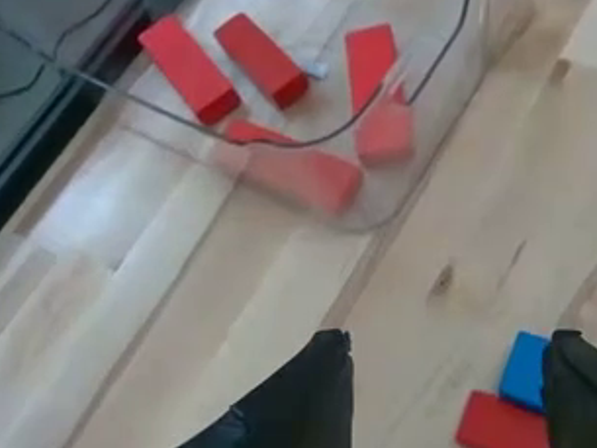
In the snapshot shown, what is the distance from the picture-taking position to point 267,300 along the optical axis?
1.158 feet

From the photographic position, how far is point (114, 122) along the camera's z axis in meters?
0.45

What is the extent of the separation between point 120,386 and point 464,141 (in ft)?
0.77

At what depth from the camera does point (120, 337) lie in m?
0.37

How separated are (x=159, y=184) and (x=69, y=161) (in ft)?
0.25

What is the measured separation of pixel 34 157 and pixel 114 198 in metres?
0.07

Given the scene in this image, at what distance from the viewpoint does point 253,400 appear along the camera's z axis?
0.259ft

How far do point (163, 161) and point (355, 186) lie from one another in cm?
13.5

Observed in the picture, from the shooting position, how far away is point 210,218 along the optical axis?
0.39m

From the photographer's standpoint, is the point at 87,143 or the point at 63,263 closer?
the point at 63,263

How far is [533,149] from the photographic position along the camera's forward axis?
33.8cm

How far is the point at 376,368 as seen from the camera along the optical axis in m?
0.32

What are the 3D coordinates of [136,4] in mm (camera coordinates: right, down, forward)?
(-112, -154, 472)

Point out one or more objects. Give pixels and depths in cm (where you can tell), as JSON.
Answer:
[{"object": "blue block", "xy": [543, 368]}, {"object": "red block", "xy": [509, 433], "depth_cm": 26.5}]

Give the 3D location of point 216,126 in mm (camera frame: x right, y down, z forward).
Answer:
(-50, -62, 419)

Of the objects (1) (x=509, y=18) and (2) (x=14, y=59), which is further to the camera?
(2) (x=14, y=59)

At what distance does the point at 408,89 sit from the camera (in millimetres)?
304

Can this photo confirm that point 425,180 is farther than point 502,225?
Yes
